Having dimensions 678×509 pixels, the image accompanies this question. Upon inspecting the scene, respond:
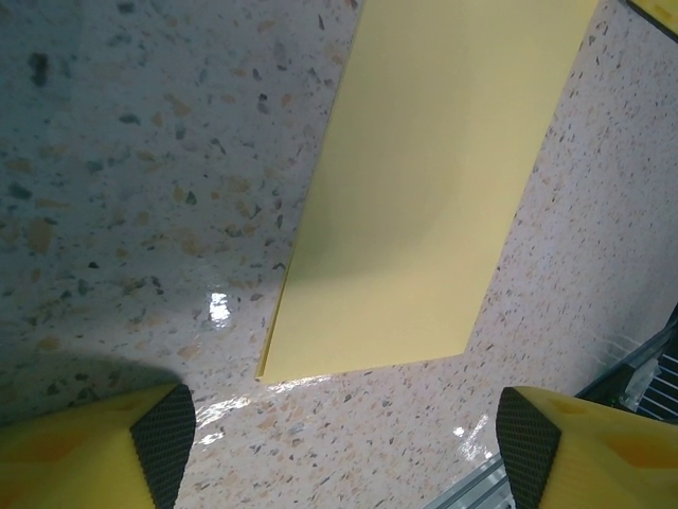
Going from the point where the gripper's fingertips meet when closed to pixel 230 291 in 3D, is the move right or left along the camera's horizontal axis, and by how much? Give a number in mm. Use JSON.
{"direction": "left", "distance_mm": 25}

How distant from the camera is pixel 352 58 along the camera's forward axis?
8.8 cm

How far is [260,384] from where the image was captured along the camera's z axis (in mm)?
107

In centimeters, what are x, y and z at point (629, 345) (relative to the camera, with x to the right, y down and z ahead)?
(30.0, 9.4, 42.1)

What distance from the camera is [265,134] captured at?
0.082 meters

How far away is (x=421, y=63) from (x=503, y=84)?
38 millimetres

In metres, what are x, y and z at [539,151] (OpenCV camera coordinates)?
(0.075, -0.038, 0.153)

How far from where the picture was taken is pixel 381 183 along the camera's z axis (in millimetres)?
108

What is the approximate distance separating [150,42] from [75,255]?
3.7 cm

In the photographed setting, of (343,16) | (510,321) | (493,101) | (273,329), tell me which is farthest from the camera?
(510,321)

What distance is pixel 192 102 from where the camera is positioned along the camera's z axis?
7.1cm

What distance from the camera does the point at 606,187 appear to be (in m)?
0.210

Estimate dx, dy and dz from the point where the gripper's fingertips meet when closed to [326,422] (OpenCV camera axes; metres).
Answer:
(-0.005, 0.020, 0.040)

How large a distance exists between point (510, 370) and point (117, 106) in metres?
0.220

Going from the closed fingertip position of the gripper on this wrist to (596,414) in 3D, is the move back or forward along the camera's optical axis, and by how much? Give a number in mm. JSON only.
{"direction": "back", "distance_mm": 19}

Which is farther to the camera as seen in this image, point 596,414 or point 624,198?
point 624,198

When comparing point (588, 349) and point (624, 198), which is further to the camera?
point (588, 349)

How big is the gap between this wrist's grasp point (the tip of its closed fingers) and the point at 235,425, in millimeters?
33

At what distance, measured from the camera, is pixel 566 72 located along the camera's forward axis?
0.144 metres

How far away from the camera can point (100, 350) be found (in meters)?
0.077

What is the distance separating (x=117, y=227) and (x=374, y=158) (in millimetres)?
60

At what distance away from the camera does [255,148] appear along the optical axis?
0.082 meters

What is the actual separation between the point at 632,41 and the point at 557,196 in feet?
0.223

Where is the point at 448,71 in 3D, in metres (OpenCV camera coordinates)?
(0.029, -0.048, 0.108)

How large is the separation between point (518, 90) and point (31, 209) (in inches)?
5.22

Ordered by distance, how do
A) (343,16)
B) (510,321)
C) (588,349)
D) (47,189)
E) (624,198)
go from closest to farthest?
1. (47,189)
2. (343,16)
3. (510,321)
4. (624,198)
5. (588,349)

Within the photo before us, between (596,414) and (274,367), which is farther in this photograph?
(274,367)
